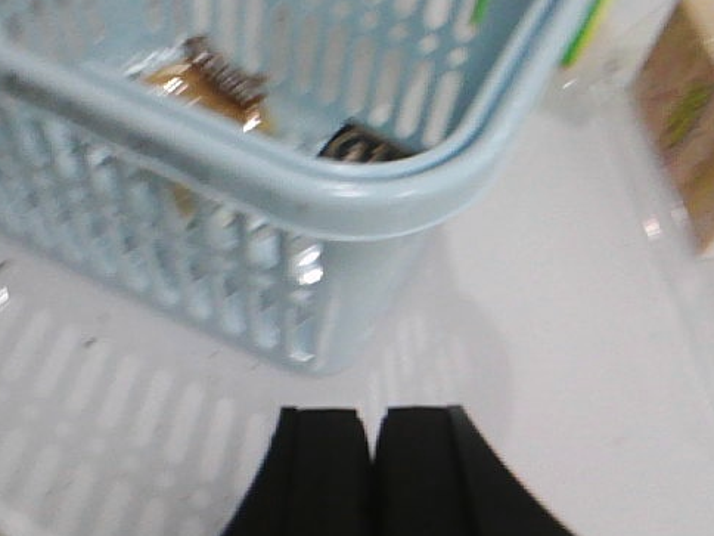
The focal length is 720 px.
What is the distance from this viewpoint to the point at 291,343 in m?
0.360

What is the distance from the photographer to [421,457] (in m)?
0.101

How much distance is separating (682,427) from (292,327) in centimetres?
22.2

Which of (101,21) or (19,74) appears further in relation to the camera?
(101,21)

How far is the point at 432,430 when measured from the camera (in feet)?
0.356

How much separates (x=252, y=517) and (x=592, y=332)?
14.62 inches

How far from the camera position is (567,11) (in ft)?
0.947

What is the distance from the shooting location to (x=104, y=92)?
0.235 metres

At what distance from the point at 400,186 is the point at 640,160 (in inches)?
13.45

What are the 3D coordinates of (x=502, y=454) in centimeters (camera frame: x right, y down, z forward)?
(7.6, 9.7, 37.9)

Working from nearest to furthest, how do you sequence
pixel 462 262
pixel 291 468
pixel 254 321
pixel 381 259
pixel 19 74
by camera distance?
pixel 291 468 < pixel 19 74 < pixel 381 259 < pixel 254 321 < pixel 462 262

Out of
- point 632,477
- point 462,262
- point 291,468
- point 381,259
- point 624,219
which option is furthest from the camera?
point 624,219

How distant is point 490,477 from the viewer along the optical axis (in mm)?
92

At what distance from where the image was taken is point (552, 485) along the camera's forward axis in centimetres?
37.1

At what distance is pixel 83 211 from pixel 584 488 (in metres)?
0.284

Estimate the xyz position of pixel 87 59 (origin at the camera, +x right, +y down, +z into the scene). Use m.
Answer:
(-0.178, -0.137, 0.483)

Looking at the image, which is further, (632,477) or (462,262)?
(462,262)

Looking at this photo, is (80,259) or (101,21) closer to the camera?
(80,259)

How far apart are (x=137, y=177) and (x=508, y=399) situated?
0.226 meters

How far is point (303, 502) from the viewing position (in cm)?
9.0

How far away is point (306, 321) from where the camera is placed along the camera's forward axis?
0.341 metres

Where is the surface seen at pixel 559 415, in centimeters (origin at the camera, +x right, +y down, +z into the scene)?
(11.0, 8.0, 39.4)

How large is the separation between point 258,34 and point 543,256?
0.227 meters
